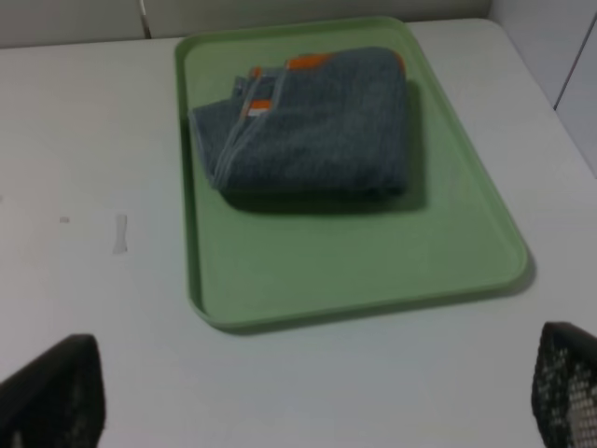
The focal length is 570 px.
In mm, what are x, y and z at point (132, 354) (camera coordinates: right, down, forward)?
(-119, 92, 405)

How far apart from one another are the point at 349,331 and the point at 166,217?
0.184 metres

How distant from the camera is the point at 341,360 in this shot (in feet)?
1.321

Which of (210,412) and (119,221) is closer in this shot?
(210,412)

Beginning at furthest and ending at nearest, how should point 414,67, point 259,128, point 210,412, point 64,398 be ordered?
point 414,67
point 259,128
point 210,412
point 64,398

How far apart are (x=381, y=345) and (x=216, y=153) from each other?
0.203 metres

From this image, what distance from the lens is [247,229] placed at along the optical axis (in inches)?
18.69

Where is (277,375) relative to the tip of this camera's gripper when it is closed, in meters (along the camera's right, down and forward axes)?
(-0.019, 0.075, 0.275)

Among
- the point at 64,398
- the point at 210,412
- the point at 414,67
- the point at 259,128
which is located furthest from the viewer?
the point at 414,67

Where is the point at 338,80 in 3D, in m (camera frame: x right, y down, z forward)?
(0.034, -0.132, 0.524)

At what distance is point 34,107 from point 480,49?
0.476 meters

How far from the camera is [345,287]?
439 millimetres

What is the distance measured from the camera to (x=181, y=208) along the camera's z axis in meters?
0.490

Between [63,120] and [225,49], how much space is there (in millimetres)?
190

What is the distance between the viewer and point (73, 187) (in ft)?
1.655

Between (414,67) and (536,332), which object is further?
(414,67)

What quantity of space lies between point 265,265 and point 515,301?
0.194m

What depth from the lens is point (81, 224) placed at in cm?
47.8

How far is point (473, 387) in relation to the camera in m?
0.391

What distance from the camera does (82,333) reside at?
41.5 cm

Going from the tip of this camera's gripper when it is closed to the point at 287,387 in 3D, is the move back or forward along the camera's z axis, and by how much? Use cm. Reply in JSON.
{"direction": "forward", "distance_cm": 27.0}

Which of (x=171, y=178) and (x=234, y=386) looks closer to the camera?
(x=234, y=386)

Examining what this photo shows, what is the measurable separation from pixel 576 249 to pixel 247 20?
42.1cm

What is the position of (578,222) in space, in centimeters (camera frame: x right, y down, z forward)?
(23.4, -0.2, 48.4)

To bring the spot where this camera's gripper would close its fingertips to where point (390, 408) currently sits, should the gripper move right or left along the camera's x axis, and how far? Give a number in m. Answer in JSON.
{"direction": "right", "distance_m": 0.057}

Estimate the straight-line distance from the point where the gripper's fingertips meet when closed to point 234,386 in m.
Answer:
0.286

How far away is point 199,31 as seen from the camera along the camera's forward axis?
65.0 centimetres
